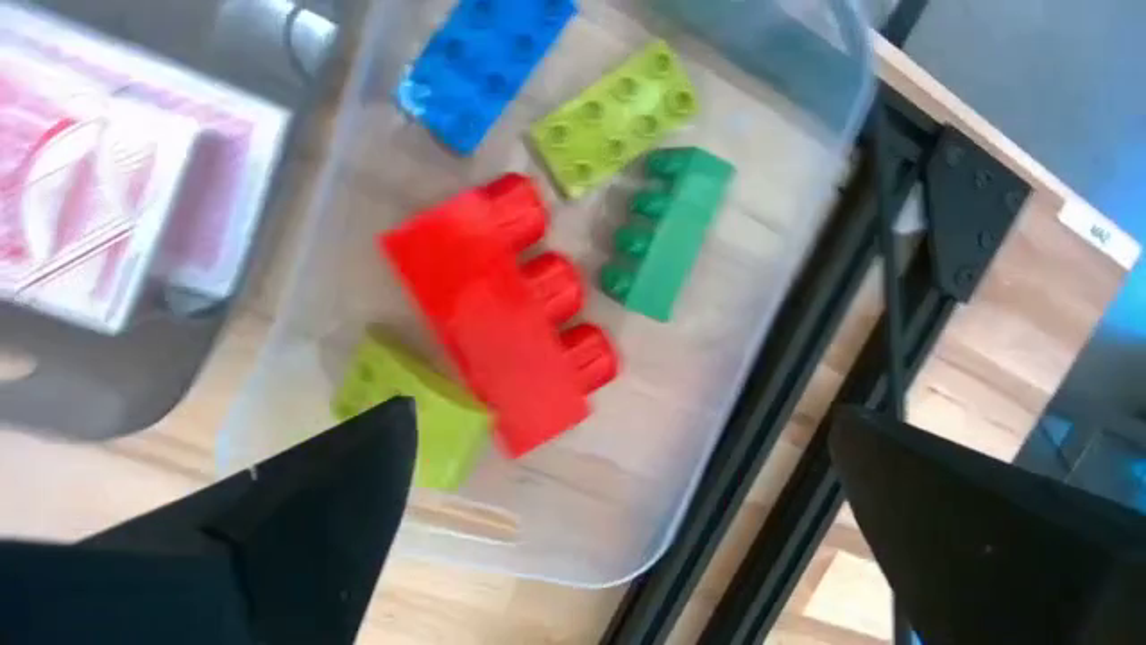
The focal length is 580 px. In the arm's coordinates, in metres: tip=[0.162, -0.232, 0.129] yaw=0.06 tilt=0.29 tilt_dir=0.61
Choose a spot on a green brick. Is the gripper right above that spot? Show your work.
Green brick: pixel (667, 223)
Spot straight below the gripper: (531, 319)
Offset right in the image ≈ 0.051 m
Offset up in the image ≈ 0.033 m
Image right, in the arm's axes = (cos(yaw), sin(yaw)) = (cos(0.06), sin(0.06)) = (0.998, 0.060)
Image up, in the arm's axes = (-sin(yaw), cos(yaw)) = (-0.060, 0.998)
Move = offset right · image right + offset up · image up = 0.051 · (0.998, 0.060) + 0.033 · (-0.060, 0.998) = (0.049, 0.036) m
Goal = tip + move = (0.162, -0.232) + (0.049, 0.036) = (0.211, -0.196) m
Distance to move = √(0.049² + 0.036²) = 0.061 m
Lined up (within 0.02 m)? 0.061 ≥ 0.02, so no
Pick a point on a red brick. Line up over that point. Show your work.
Red brick: pixel (504, 332)
Spot straight below the gripper: (531, 319)
Offset right in the image ≈ -0.009 m
Offset up in the image ≈ -0.004 m
Image right, in the arm's axes = (cos(yaw), sin(yaw)) = (cos(0.06), sin(0.06)) = (0.998, 0.060)
Image up, in the arm's axes = (-sin(yaw), cos(yaw)) = (-0.060, 0.998)
Move = offset right · image right + offset up · image up = -0.009 · (0.998, 0.060) + (-0.004) · (-0.060, 0.998) = (-0.009, -0.005) m
Goal = tip + move = (0.162, -0.232) + (-0.009, -0.005) = (0.153, -0.237) m
Distance to move = √((-0.009)² + (-0.005)²) = 0.010 m
Lined up already (within 0.02 m)? 0.010 < 0.02, so yes
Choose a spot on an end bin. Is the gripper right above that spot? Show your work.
End bin: pixel (788, 269)
Spot straight below the gripper: (531, 319)
Offset right in the image ≈ 0.130 m
Offset up in the image ≈ 0.009 m
Image right, in the arm's axes = (cos(yaw), sin(yaw)) = (cos(0.06), sin(0.06)) = (0.998, 0.060)
Image up, in the arm's axes = (-sin(yaw), cos(yaw)) = (-0.060, 0.998)
Move = offset right · image right + offset up · image up = 0.130 · (0.998, 0.060) + 0.009 · (-0.060, 0.998) = (0.129, 0.017) m
Goal = tip + move = (0.162, -0.232) + (0.129, 0.017) = (0.291, -0.215) m
Distance to move = √(0.129² + 0.017²) = 0.130 m
Lined up (within 0.02 m)? 0.130 ≥ 0.02, so no
